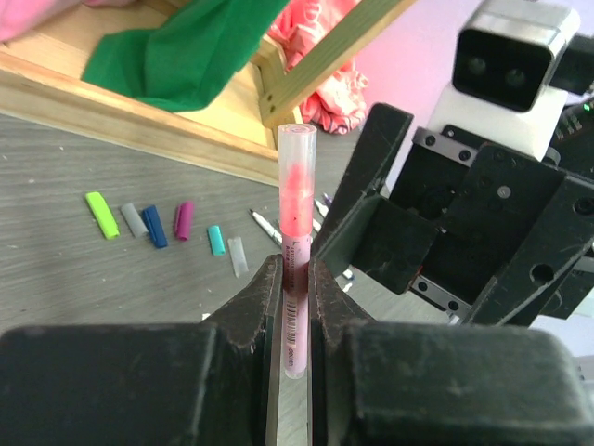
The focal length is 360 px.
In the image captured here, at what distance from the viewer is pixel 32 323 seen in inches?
9.83

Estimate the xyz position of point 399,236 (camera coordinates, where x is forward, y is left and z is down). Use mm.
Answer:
(208, -58, 7)

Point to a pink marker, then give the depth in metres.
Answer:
(295, 243), 0.133 metres

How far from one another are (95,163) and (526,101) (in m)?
0.333

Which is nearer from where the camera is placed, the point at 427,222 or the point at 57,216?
the point at 427,222

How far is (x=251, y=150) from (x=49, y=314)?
245 mm

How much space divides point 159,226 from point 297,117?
0.853 feet

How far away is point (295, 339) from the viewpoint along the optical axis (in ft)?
0.523

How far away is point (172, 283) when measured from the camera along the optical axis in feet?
1.098

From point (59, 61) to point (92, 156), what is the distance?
0.098 meters

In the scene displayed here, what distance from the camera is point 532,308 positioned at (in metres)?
0.166

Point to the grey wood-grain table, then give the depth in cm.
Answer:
(56,279), 27.0 cm

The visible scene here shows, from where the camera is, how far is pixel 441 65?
710 millimetres

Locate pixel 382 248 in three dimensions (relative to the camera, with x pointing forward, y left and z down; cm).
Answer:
(21.6, -5.1, 1.4)

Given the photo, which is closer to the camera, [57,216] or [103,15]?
[57,216]

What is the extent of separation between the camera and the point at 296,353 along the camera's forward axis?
0.537 ft

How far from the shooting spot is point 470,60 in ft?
0.563

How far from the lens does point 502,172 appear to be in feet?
0.566

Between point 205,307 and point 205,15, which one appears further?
point 205,307
